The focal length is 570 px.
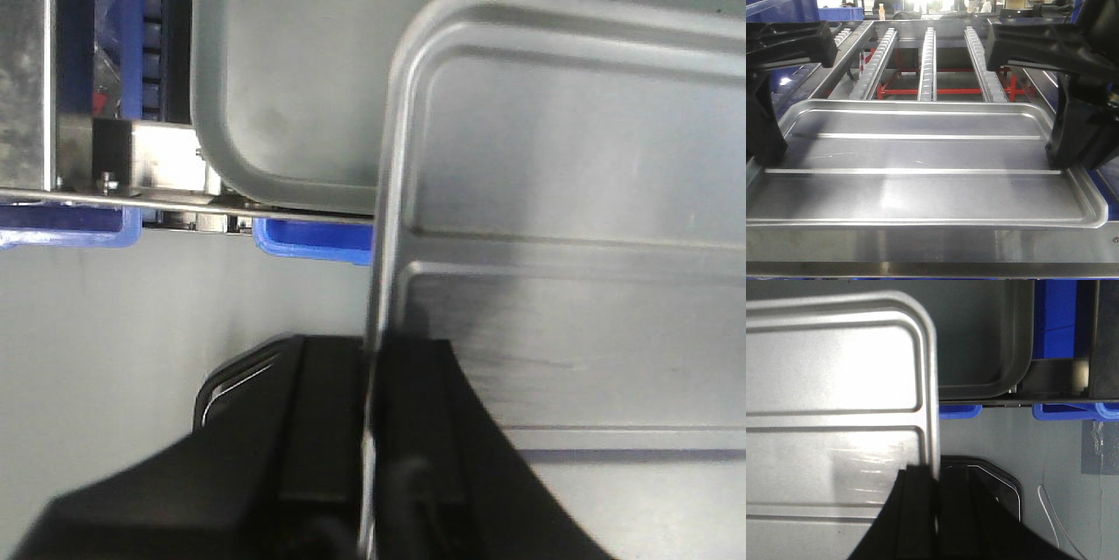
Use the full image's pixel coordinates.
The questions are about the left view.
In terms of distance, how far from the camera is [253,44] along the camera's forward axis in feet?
0.768

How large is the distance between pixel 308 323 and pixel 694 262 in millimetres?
941

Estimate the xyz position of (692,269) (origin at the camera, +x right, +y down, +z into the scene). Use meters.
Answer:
(0.086, 0.004, 0.151)

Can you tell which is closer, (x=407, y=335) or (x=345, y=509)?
(x=345, y=509)

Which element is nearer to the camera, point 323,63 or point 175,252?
point 323,63

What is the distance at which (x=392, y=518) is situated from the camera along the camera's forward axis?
0.074m

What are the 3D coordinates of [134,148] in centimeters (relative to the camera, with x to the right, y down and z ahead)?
(-9.8, -4.6, 25.1)

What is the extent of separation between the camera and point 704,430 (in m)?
0.162

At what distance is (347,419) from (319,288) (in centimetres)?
97.5

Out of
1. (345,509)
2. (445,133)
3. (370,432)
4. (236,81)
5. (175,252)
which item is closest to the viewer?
(345,509)

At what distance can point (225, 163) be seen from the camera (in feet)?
0.777

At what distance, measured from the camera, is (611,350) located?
0.150 meters

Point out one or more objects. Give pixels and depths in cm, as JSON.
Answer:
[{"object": "tray", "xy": [583, 234], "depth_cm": 14.1}]

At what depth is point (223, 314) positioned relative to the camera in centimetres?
105.2

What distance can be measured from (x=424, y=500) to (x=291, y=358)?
0.138 feet

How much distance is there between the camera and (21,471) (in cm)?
104.1

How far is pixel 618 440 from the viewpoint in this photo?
0.157 m

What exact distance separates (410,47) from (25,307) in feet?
3.504
